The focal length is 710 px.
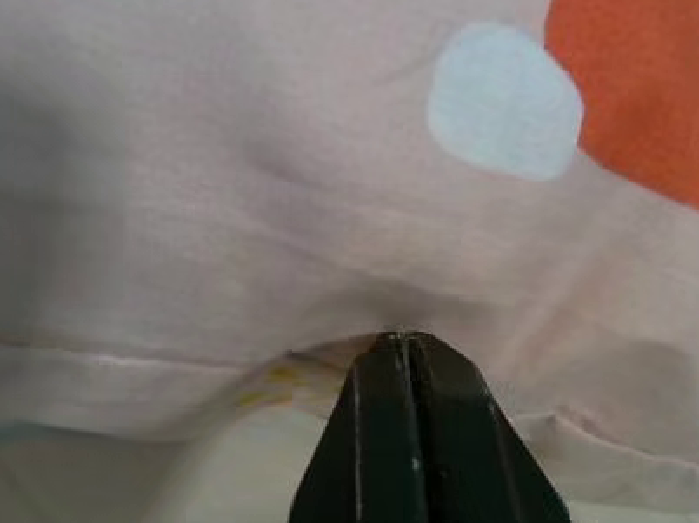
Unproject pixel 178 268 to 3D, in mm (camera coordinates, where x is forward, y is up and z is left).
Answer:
(83, -1, 20)

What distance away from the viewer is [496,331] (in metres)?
0.106

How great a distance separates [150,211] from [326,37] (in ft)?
0.090

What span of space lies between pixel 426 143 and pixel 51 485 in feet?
0.349

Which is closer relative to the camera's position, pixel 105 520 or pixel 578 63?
pixel 578 63

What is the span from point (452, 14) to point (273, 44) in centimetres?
2.3

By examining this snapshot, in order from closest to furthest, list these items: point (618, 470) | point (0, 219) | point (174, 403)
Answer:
1. point (0, 219)
2. point (174, 403)
3. point (618, 470)

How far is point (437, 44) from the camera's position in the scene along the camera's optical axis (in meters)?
0.085

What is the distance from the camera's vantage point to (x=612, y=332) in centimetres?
11.1

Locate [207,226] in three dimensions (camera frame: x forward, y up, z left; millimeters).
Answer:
(82, 4, 16)

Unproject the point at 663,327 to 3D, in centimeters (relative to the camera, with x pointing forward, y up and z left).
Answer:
(11.2, -1.0, -4.9)

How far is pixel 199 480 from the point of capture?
0.162m

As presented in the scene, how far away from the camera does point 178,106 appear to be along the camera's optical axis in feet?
0.249

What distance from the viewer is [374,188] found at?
3.36 inches

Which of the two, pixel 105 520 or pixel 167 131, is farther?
pixel 105 520

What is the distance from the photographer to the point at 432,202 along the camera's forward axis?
0.293ft

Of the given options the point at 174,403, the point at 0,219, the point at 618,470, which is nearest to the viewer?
the point at 0,219

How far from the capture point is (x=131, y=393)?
93mm

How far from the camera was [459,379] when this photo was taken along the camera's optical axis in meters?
0.083

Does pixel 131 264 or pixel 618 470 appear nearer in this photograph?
pixel 131 264
